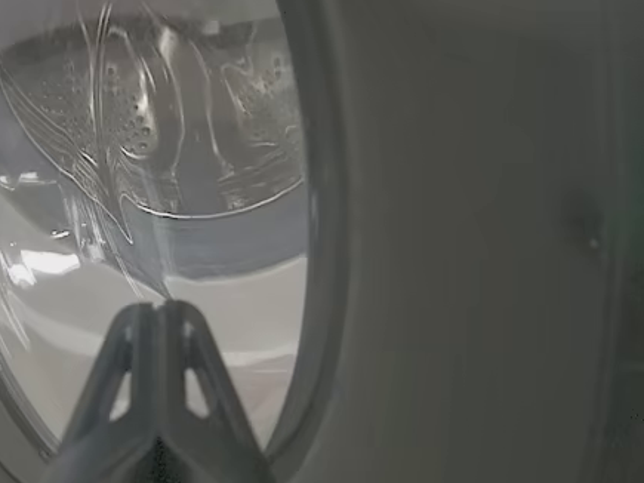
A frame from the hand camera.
Q: What is the depth value of point column 425, row 163, in cm? Number only.
A: 12.7
Q: How distant is point column 406, row 134 from point column 391, row 15, in cm? Number only.
A: 2.0
Q: Depth to point column 406, row 134, please. Answer in cm. Number only.
A: 12.9
Q: Estimate the distance from the camera to point column 465, row 436. Answer in cm. Number only.
A: 13.6
Q: distance from camera to point column 391, row 15, in cm? Number only.
A: 12.3
Q: How far would I have to move to get from point column 465, row 436 to point column 425, row 163 in a straight line, in cm? Number only.
A: 4.8
